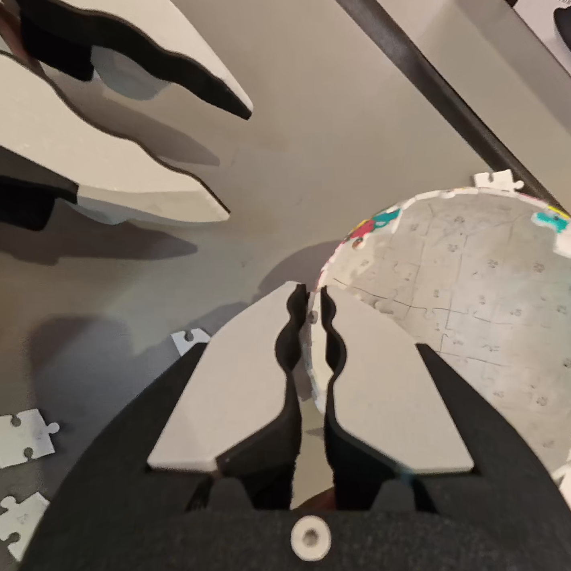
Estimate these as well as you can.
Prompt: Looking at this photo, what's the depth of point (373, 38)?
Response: ~241 mm

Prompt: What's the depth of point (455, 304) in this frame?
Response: ~179 mm

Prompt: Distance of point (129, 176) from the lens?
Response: ~125 mm

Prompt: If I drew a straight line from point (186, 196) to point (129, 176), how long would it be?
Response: ~20 mm

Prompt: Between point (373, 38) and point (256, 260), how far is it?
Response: ~180 mm

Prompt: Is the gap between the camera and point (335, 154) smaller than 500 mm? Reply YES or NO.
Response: YES

